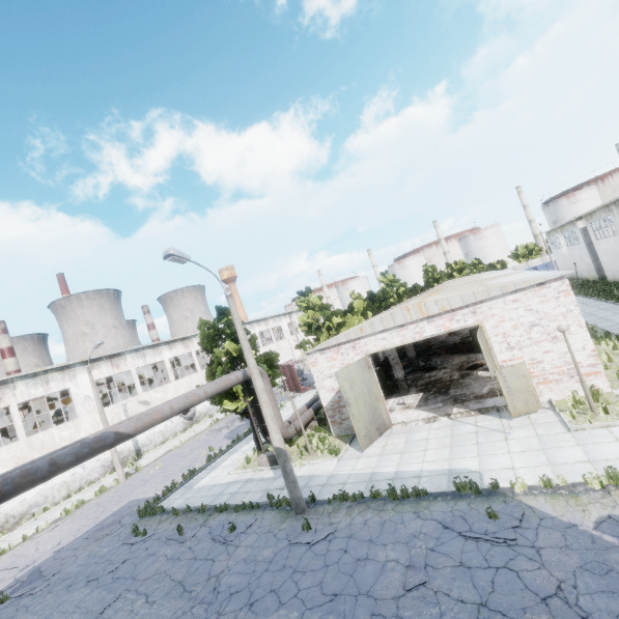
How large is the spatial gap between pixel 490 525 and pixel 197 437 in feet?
89.4

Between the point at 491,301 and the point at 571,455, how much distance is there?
21.8ft

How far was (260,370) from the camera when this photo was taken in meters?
17.9

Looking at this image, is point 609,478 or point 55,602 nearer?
point 609,478

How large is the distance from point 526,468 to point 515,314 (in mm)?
6625

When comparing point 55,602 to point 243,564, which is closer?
point 243,564

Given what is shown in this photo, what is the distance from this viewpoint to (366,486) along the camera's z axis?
12.6m

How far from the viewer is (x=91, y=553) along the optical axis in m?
14.6

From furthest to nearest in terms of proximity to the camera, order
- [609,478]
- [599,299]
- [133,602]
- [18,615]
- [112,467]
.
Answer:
[599,299]
[112,467]
[18,615]
[133,602]
[609,478]

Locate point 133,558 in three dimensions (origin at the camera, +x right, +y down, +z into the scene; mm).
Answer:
(-7026, 9923, 12985)

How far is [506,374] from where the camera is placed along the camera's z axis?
1391cm

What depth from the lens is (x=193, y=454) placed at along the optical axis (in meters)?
25.0

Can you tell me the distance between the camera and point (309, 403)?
23.4m

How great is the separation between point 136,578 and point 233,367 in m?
9.90

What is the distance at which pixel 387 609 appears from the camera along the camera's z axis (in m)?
7.37

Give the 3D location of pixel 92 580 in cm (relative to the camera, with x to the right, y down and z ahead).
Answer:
(-821, 1026, 1231)

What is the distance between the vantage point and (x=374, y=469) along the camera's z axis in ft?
44.9

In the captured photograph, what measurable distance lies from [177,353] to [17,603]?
2625cm

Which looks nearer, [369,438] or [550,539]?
[550,539]

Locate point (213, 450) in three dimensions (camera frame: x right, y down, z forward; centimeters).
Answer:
(-711, 1041, 2414)

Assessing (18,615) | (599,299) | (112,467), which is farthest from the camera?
(599,299)

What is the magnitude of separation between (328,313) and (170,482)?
62.2ft

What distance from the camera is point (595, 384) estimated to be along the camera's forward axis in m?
13.8
